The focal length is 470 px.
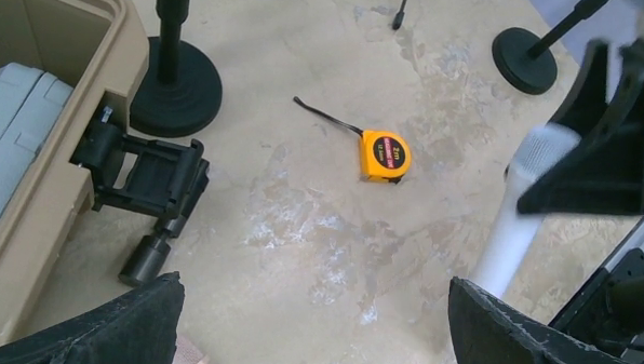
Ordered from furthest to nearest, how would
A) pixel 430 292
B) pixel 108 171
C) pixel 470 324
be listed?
1. pixel 430 292
2. pixel 108 171
3. pixel 470 324

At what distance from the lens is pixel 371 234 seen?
491mm

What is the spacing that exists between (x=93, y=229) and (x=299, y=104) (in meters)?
0.246

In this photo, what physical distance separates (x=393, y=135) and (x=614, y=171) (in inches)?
10.34

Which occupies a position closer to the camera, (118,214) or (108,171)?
(108,171)

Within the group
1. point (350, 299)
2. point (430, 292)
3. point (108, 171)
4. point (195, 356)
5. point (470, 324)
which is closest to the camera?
point (470, 324)

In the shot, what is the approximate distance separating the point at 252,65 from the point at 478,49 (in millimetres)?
339

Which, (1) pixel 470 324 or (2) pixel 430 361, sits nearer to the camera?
(1) pixel 470 324

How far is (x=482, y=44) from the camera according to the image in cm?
67.5

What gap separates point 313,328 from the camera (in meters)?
0.432

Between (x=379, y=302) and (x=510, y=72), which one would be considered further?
(x=510, y=72)

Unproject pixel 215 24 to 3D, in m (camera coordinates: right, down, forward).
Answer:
(-0.118, -0.175, 0.532)

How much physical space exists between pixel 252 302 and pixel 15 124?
0.235 metres

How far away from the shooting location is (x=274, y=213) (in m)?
0.465

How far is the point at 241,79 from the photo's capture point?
0.515 m

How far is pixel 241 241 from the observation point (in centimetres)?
44.3

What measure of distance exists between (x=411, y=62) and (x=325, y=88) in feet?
0.450

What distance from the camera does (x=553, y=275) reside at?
0.553m

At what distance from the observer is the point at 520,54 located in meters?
0.672

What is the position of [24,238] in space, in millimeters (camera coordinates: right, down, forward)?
(-144, 27, 228)

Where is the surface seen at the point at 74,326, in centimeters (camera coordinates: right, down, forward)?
(-5.2, 3.1, 9.7)

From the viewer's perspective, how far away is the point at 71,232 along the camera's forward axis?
39.5cm

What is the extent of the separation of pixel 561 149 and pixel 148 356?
0.999 feet
